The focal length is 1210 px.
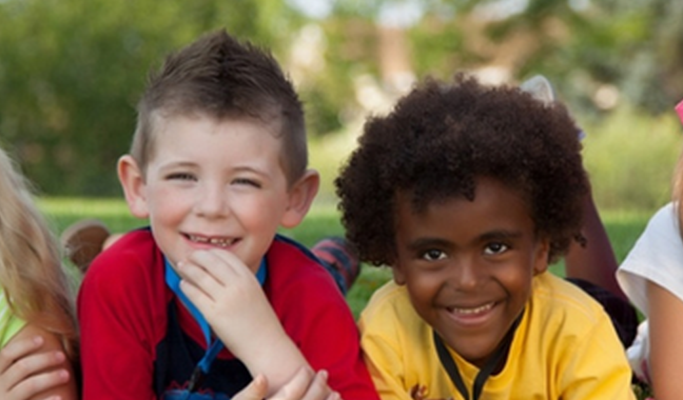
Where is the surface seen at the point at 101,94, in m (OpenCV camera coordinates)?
(-6.86, -3.02, 34.75)

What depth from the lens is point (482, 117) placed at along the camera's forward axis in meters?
3.62

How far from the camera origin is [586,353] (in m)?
3.63

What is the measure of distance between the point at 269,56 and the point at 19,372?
123 centimetres

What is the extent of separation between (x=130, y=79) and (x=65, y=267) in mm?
32699

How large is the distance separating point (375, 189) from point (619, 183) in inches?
890

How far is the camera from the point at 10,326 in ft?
12.1

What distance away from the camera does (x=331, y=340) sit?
359cm

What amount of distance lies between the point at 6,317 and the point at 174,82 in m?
0.88

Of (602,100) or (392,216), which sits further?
(602,100)

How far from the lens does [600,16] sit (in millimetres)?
40098

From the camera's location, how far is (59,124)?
34996 millimetres

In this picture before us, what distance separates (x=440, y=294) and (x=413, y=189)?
1.05 feet

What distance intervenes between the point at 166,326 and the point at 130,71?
34.0 m

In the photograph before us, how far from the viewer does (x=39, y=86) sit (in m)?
35.6

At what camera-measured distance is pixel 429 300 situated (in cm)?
356

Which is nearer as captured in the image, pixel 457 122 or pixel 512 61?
pixel 457 122

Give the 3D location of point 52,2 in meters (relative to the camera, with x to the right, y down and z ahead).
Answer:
(-9.29, -6.32, 39.15)

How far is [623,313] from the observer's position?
196 inches

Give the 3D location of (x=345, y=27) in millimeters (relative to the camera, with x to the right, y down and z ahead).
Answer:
(125, -5612, 39703)

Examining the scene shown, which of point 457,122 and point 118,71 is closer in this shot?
point 457,122
